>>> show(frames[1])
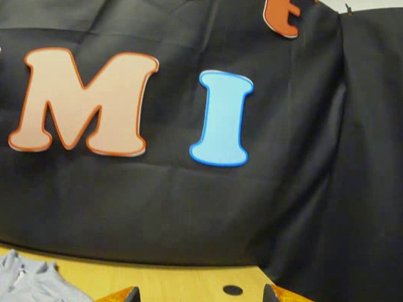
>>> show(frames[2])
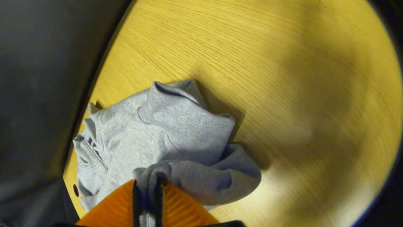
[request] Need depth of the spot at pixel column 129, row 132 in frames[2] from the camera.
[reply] about 23.2 centimeters
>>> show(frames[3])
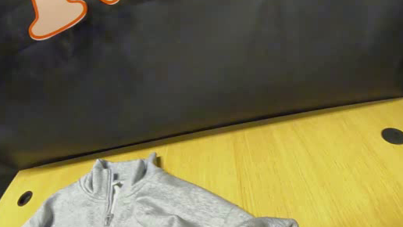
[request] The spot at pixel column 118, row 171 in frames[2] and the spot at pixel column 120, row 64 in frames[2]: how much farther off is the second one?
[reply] about 5.1 centimeters
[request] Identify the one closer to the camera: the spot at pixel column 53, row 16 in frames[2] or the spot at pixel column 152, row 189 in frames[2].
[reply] the spot at pixel column 152, row 189 in frames[2]
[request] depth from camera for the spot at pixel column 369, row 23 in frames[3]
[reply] about 40.3 centimeters
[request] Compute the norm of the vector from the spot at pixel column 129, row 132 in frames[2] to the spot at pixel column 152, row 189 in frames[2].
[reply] about 13.5 centimeters
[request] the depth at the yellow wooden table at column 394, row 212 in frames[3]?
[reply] about 25.1 centimeters
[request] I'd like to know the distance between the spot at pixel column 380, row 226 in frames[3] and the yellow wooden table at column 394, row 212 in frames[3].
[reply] about 3.8 centimeters
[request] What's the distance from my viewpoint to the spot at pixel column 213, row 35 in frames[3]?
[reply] about 43.4 centimeters
